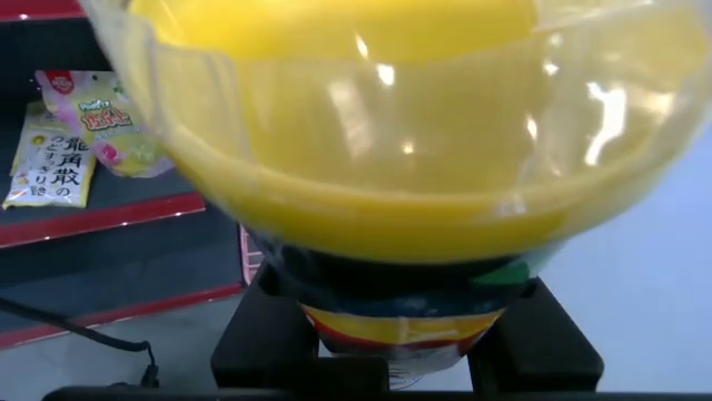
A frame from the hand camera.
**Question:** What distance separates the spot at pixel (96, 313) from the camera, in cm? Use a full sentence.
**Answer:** The spot at pixel (96, 313) appears at a camera distance of 95.9 centimeters.

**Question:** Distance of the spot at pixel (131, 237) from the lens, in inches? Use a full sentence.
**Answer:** Seen from the camera, the spot at pixel (131, 237) lies at a depth of 41.0 inches.

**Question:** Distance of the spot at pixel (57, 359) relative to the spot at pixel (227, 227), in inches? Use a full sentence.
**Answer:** The vector from the spot at pixel (227, 227) to the spot at pixel (57, 359) has a length of 21.0 inches.

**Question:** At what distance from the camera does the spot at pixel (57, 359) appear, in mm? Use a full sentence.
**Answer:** The estimated depth of the spot at pixel (57, 359) from the camera is 961 millimeters.

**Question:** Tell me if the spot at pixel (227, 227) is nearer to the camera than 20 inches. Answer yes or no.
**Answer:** No

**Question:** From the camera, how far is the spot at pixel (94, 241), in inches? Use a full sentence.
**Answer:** In camera coordinates, the spot at pixel (94, 241) has a depth of 40.1 inches.

